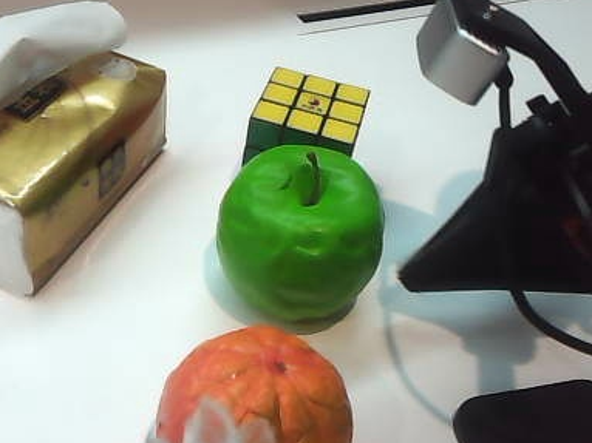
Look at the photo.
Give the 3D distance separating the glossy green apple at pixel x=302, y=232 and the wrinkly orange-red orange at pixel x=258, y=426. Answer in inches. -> 3.8
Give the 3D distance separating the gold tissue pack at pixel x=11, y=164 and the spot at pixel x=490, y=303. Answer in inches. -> 9.8
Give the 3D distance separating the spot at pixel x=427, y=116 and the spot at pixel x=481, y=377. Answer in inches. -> 8.5
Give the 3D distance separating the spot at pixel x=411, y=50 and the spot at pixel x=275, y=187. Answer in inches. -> 11.8
